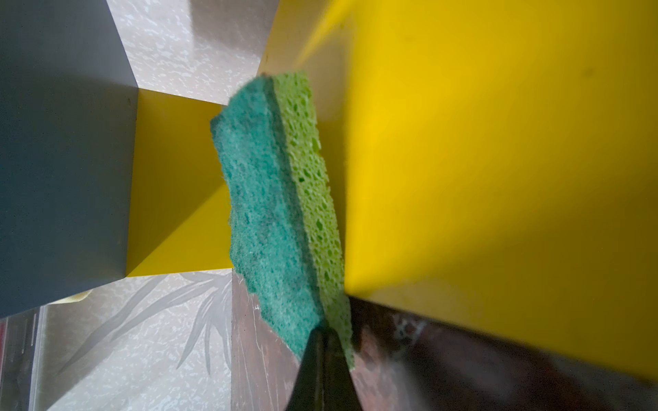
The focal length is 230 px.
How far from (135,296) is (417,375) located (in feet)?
2.04

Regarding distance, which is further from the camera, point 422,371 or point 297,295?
point 297,295

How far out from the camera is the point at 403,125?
0.07 metres

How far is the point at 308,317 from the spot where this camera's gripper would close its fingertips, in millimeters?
9

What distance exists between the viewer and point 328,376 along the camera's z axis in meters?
0.07

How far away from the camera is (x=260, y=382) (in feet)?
0.90

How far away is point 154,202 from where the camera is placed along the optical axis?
0.26m

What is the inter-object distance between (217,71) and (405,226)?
0.42m

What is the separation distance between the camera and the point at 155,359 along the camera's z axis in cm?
51.1

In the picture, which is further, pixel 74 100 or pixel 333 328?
pixel 74 100

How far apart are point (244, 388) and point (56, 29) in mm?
429

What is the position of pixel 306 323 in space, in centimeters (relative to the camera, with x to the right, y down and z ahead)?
(-0.6, 4.8, 10.2)

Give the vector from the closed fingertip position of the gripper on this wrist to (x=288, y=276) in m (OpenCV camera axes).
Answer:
(-0.013, -0.021, 0.010)

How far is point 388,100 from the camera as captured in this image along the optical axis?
0.07 m

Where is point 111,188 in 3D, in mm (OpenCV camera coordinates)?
(-177, -15, 197)

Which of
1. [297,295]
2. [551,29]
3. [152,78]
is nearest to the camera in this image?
[551,29]

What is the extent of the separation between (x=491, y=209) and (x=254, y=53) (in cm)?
38.4

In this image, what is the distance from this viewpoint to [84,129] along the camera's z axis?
0.489 ft

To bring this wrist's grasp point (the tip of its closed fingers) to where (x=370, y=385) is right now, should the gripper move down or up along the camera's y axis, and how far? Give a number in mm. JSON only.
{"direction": "down", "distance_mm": 21}

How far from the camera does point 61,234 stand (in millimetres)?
125

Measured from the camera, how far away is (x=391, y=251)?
74 millimetres

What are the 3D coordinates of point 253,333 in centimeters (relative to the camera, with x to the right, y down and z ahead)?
(-8.9, 15.9, 31.1)

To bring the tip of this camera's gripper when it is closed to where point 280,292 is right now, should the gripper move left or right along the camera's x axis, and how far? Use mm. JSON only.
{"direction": "left", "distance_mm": 19}

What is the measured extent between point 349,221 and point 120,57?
0.865 feet

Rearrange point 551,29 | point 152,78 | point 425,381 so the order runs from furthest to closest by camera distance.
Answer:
point 152,78 → point 425,381 → point 551,29

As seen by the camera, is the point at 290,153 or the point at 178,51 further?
the point at 178,51

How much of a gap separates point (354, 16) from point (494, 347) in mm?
112
